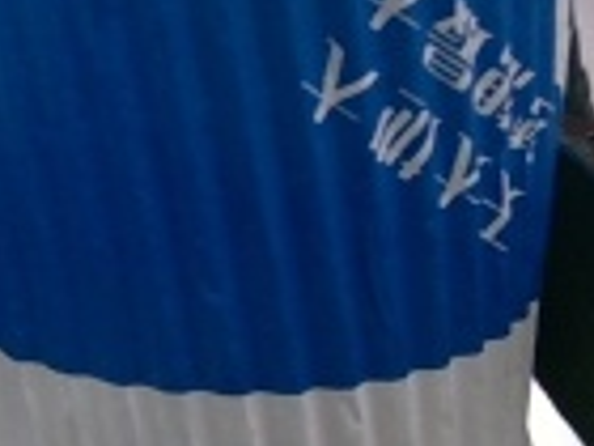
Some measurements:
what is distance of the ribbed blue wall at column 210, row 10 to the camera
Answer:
around 2.4 in
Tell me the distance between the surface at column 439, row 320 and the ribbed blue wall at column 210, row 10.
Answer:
around 1.2 in
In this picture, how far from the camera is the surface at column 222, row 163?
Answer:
around 2.6 in
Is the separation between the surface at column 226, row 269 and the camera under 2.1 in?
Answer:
no
